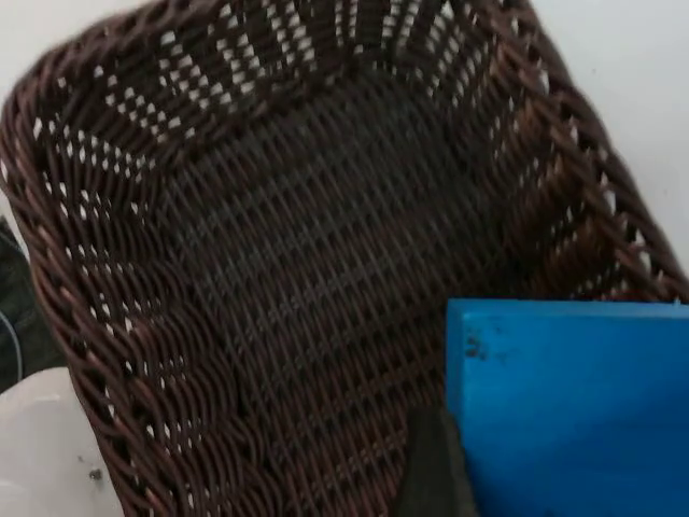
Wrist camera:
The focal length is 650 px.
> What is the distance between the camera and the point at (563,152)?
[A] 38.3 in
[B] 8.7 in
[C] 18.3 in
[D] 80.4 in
[B]
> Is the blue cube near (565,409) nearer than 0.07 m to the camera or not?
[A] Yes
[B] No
[B]
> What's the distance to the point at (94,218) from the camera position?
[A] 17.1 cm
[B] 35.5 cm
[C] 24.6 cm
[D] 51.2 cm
[C]
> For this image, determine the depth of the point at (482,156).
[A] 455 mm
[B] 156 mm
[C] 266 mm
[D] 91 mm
[C]
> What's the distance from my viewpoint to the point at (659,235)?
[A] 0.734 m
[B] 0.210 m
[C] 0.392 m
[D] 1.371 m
[B]
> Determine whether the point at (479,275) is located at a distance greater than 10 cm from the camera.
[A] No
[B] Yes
[B]
